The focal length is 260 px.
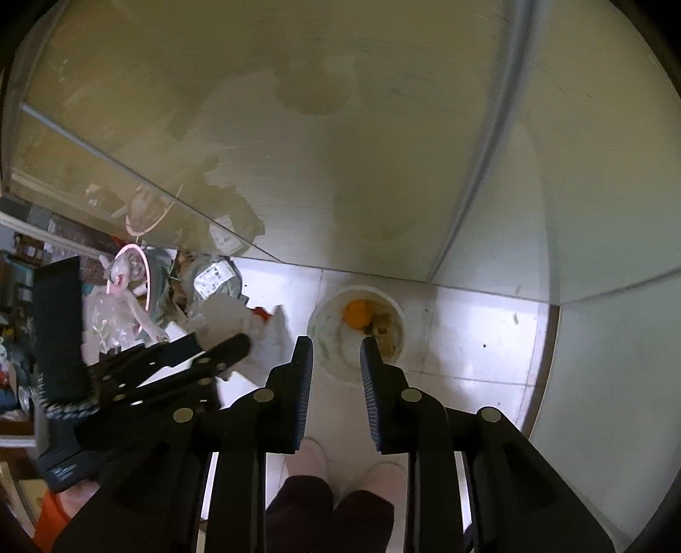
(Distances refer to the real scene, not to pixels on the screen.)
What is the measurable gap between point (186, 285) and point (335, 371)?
0.474 m

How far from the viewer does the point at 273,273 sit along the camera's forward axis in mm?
707

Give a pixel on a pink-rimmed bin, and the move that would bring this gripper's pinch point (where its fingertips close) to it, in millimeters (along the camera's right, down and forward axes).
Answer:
(147, 277), offset (-599, -45, 558)

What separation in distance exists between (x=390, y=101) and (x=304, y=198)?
0.489ft

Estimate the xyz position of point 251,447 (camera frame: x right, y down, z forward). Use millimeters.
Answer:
(-21, 43, 55)

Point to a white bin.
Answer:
(398, 317)

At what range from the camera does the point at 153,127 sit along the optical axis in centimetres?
13.1

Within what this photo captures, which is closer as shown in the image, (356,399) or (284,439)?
(284,439)

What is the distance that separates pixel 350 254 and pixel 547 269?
31.1 cm

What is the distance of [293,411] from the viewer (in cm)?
7.5

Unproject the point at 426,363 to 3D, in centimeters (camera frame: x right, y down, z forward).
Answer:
(21.8, 19.5, 56.6)

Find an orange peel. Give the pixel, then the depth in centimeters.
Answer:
(356, 314), 56.0 centimeters

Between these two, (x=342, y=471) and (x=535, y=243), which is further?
(x=342, y=471)

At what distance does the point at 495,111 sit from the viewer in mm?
83

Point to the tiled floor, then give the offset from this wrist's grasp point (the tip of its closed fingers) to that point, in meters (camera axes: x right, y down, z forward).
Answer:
(477, 340), offset (0.339, 0.107, 0.412)

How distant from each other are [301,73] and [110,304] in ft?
2.806

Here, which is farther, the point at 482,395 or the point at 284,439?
the point at 482,395

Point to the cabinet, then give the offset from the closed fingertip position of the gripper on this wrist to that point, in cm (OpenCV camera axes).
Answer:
(341, 128), offset (0.3, -12.1, -0.1)

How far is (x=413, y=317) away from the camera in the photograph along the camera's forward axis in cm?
59.1

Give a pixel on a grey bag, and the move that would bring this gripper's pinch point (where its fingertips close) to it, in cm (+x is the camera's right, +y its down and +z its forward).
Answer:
(215,280), offset (-33.6, -3.5, 56.1)

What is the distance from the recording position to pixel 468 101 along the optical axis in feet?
0.277

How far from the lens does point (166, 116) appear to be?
120 millimetres

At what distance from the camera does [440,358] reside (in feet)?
1.835
